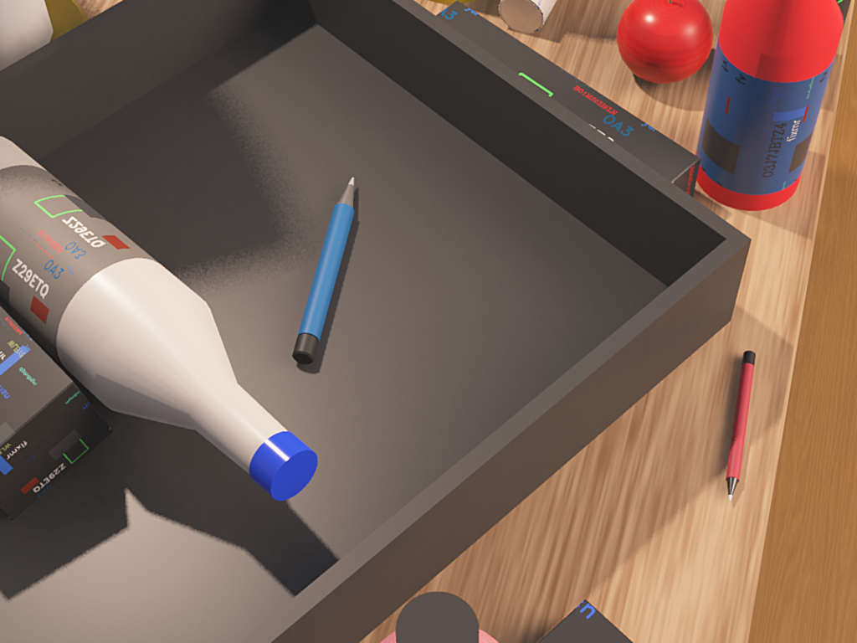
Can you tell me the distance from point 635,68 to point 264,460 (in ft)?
1.310

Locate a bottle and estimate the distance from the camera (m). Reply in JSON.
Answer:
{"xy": [129, 326], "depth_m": 0.739}

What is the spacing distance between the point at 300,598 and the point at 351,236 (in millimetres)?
286

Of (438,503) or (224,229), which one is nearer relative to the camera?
(438,503)

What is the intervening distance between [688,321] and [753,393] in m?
0.062

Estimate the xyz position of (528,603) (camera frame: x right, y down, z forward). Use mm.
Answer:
(52, 145, 747)

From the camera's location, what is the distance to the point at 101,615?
0.743m

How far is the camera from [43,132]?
922 mm

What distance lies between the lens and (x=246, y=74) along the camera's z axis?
97.7cm

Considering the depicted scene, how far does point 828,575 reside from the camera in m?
1.454

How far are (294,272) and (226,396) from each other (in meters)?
0.162

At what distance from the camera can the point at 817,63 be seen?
80.7 cm

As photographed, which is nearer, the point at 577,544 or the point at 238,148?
the point at 577,544

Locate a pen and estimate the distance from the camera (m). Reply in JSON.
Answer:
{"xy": [740, 421], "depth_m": 0.802}

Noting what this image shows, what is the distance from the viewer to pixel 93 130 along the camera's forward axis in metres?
0.948

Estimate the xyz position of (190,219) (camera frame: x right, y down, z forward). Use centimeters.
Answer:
(-14.8, -6.3, 90.1)

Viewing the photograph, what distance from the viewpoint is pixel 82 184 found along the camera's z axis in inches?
36.21

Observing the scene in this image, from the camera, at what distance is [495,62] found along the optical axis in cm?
87.7

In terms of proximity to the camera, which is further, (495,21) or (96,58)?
(495,21)
